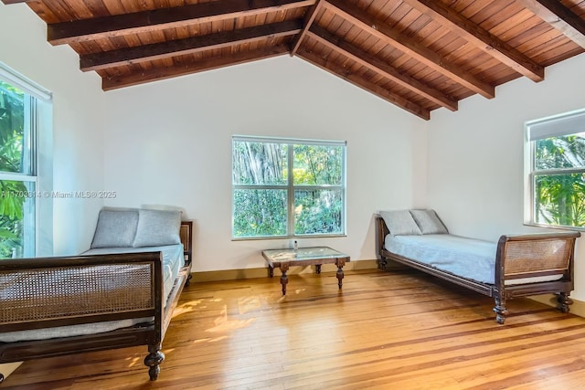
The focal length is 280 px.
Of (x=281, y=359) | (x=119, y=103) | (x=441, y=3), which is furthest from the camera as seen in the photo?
(x=119, y=103)

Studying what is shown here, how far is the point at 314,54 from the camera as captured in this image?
4.07 metres

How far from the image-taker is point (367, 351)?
2.12 m

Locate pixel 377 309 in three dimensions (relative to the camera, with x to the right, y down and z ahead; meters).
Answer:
(0.89, 1.19, 2.91)

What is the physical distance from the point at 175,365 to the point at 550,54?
14.5 feet

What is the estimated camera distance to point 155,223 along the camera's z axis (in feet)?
11.0

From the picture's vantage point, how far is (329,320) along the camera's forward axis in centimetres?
265

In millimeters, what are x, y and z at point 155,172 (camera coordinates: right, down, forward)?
(-1779, -297, 3625)

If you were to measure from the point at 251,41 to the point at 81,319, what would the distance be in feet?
10.5

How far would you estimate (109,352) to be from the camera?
2139 mm

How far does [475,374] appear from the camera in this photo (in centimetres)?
185

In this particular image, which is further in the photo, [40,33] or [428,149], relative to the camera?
[428,149]

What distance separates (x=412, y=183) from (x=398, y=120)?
107 cm

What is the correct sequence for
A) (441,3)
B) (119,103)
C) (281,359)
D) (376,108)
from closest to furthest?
1. (281,359)
2. (441,3)
3. (119,103)
4. (376,108)

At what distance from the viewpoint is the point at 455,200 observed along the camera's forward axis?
4219mm

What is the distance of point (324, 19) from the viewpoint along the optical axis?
130 inches

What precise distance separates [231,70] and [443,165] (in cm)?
353

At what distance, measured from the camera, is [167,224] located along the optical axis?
3.37 meters

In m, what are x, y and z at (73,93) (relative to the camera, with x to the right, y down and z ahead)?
(-2.13, -0.99, 2.71)

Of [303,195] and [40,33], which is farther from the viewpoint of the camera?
[303,195]

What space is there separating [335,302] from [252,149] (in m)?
2.33

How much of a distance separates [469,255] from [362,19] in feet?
9.00

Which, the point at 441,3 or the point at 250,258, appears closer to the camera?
the point at 441,3
